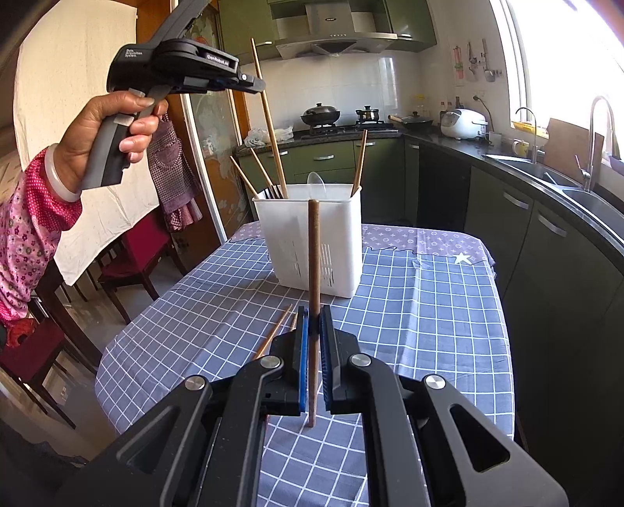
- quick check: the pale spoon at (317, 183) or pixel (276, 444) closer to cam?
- pixel (276, 444)
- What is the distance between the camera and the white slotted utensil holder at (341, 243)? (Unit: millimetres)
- 303 millimetres
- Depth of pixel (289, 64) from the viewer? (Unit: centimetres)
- 166.2 centimetres
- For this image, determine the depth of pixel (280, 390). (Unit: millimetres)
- 72 millimetres
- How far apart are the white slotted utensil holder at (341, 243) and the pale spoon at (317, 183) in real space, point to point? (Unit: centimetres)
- 10.0 centimetres
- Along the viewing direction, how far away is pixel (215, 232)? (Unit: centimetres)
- 140.5 centimetres
